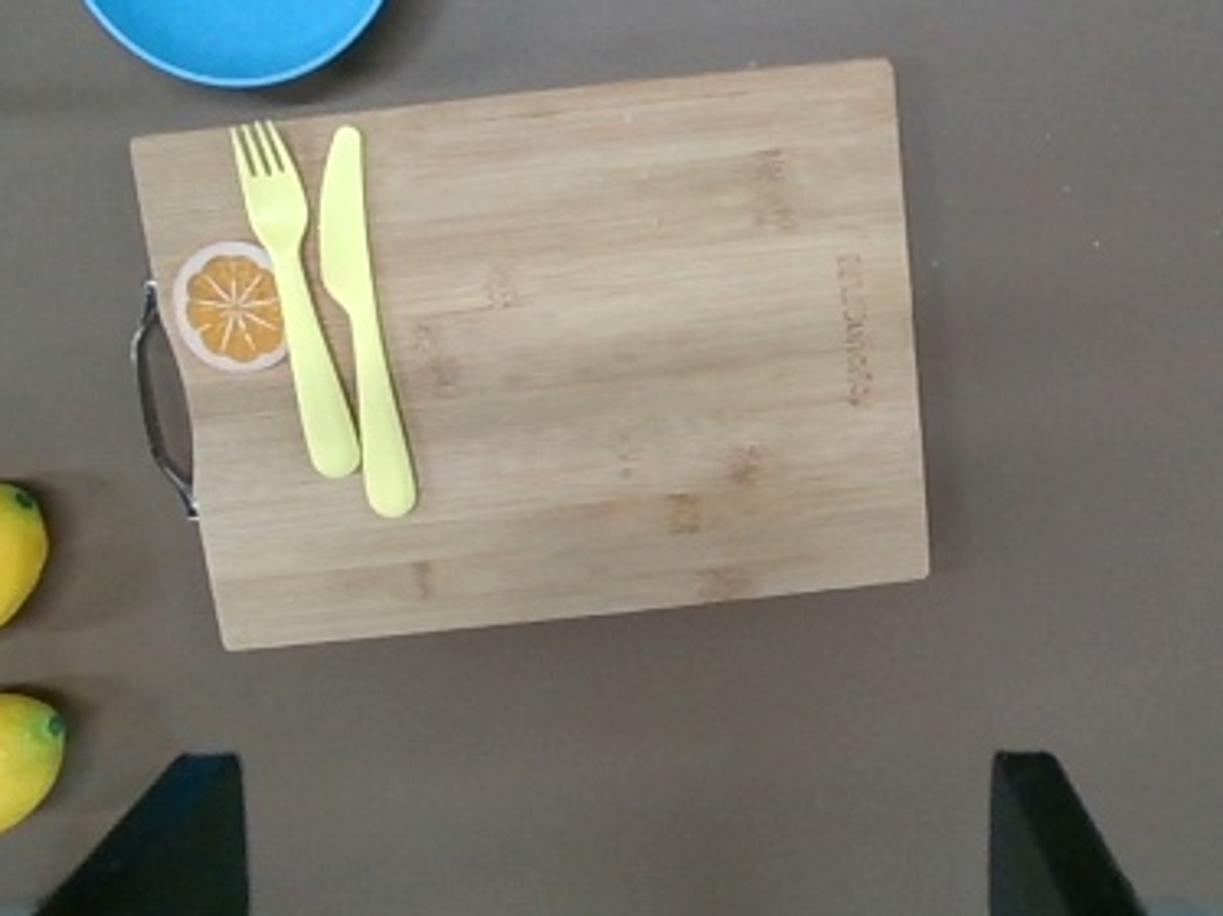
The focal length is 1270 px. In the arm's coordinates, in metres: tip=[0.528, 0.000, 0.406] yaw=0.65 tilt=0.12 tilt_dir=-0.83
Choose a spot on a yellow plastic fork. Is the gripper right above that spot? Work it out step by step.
Yellow plastic fork: at (279, 207)
Where the gripper would land: (666, 255)
Offset right in the picture ≈ -0.164 m
Offset up in the picture ≈ 0.025 m
Picture right, in the arm's axes = (cos(yaw), sin(yaw)) = (cos(0.65), sin(0.65)) = (0.796, 0.605)
Picture up, in the arm's axes = (-sin(yaw), cos(yaw)) = (-0.605, 0.796)
Move = offset right × picture right + offset up × picture up = -0.164 × (0.796, 0.605) + 0.025 × (-0.605, 0.796) = (-0.146, -0.079) m
Goal = tip + move = (0.528, 0.000) + (-0.146, -0.079) = (0.382, -0.079) m
Length of the move = √((-0.146)² + (-0.079)²) = 0.166 m
Lined up (within 0.02 m)? 0.166 ≥ 0.02, so no
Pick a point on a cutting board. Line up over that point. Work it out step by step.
Cutting board: at (642, 286)
Where the gripper would land: (666, 255)
Offset right in the picture ≈ -0.011 m
Offset up in the picture ≈ -0.013 m
Picture right, in the arm's axes = (cos(yaw), sin(yaw)) = (cos(0.65), sin(0.65)) = (0.796, 0.605)
Picture up, in the arm's axes = (-sin(yaw), cos(yaw)) = (-0.605, 0.796)
Move = offset right × picture right + offset up × picture up = -0.011 × (0.796, 0.605) + (-0.013) × (-0.605, 0.796) = (-0.001, -0.017) m
Goal = tip + move = (0.528, 0.000) + (-0.001, -0.017) = (0.527, -0.017) m
Length of the move = √((-0.001)² + (-0.017)²) = 0.017 m
Lined up already (within 0.02 m)? 0.017 < 0.02, so yes
